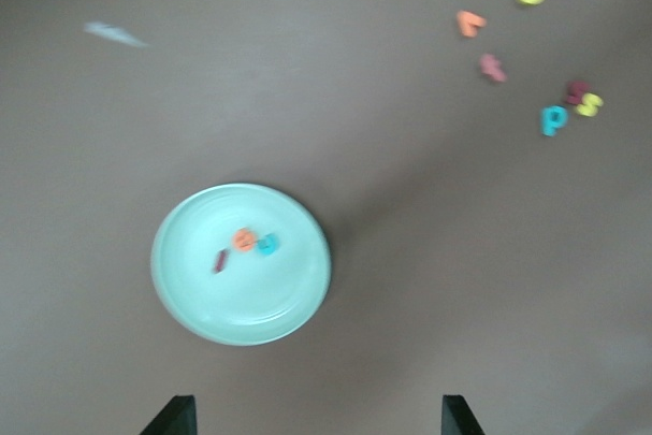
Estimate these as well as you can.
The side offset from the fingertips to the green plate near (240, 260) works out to 117 millimeters to the left.
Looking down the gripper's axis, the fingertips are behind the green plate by 330 millimeters.
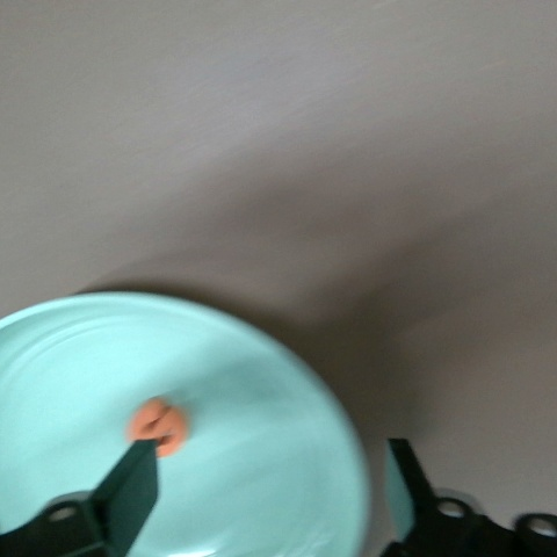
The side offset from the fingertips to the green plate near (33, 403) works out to 107 millimeters to the left.
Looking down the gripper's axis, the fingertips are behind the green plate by 33 millimeters.
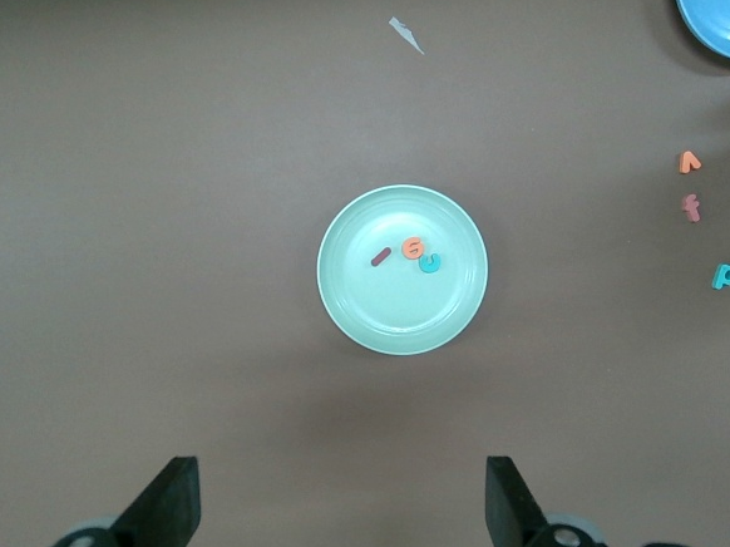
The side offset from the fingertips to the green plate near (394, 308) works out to 33 millimeters to the right.
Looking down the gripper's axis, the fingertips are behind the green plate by 420 millimeters.
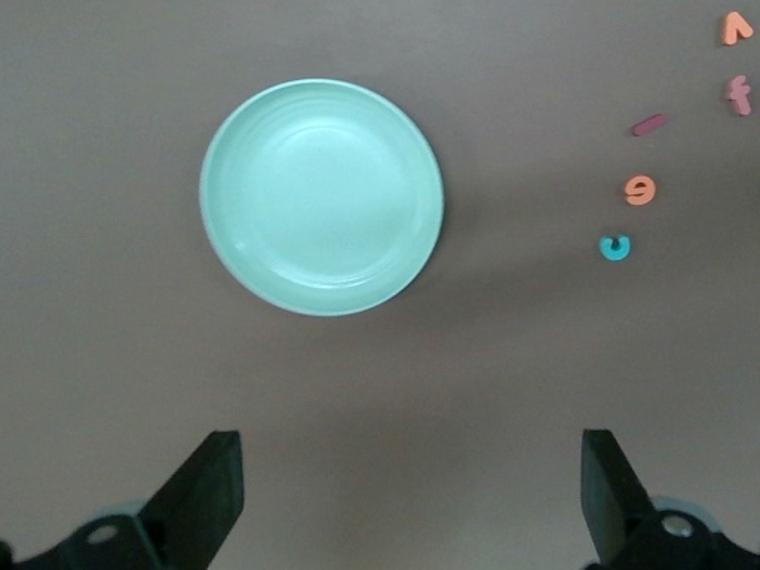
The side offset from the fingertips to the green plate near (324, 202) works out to 97 millimeters to the left.
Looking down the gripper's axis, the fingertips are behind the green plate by 330 millimeters.
